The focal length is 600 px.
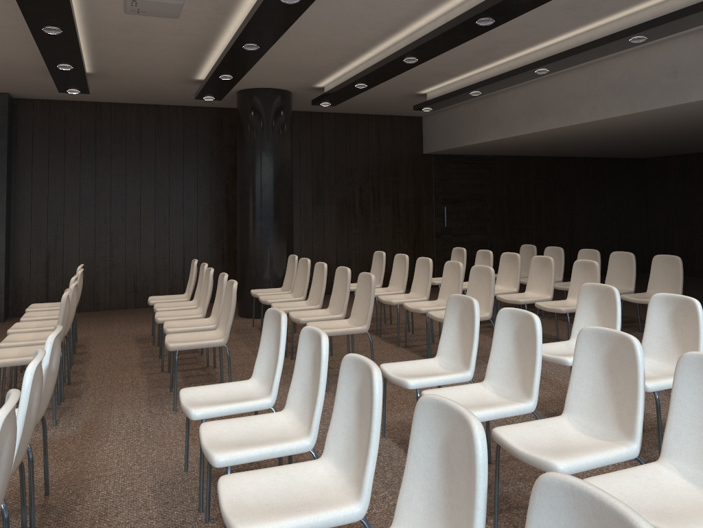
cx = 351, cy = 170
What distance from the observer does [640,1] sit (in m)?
5.05

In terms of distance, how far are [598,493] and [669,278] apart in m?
6.22

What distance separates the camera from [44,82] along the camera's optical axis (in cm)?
775

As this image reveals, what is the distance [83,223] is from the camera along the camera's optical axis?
899 cm

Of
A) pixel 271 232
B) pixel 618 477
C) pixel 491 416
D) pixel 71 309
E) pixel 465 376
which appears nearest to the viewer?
pixel 618 477

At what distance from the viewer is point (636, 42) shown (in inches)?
212

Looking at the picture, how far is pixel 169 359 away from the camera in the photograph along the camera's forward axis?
548 centimetres

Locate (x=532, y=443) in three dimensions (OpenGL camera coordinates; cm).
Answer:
(77, -115, -255)

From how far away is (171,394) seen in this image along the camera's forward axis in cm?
483

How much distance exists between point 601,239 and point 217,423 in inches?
449

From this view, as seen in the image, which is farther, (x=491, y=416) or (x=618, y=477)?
(x=491, y=416)

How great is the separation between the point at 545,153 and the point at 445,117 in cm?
246

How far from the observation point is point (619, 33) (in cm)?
534

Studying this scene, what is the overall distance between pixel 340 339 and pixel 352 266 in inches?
149

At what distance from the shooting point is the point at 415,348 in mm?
6250

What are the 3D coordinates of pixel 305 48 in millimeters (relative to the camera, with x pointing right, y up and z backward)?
(-488, 1289, -6340)

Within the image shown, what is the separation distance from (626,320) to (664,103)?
2.93 metres

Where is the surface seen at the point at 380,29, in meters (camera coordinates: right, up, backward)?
(0.28, 1.34, -5.70)

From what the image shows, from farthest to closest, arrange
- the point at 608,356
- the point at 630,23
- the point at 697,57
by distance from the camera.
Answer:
the point at 697,57 → the point at 630,23 → the point at 608,356

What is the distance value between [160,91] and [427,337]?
5.12 meters

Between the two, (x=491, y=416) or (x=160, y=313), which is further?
(x=160, y=313)

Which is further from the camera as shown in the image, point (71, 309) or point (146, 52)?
point (146, 52)

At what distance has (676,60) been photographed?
6131 millimetres
